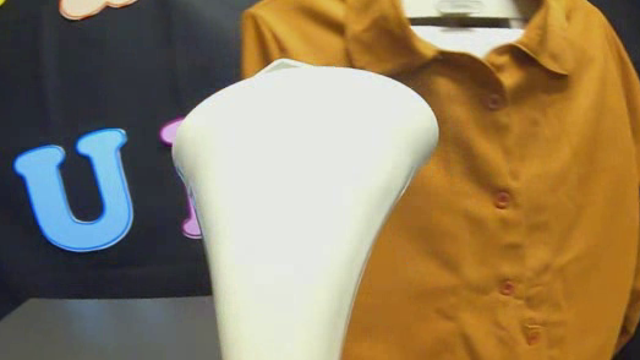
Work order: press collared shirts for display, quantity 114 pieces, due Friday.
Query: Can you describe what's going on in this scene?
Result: A smooth white object with a broad, rounded top that narrows downward stands in the foreground. Behind it on the right is an orange-brown collared shirt with buttons down the front. On the left, a black backdrop carries colourful decorations, including a blue letter U.
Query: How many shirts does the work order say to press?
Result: 114 pieces
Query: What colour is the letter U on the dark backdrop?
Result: The letter U is bright blue.
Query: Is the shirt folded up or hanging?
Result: The shirt is hanging up.
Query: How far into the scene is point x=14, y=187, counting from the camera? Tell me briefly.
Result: Roughly 76.7 centimetres.
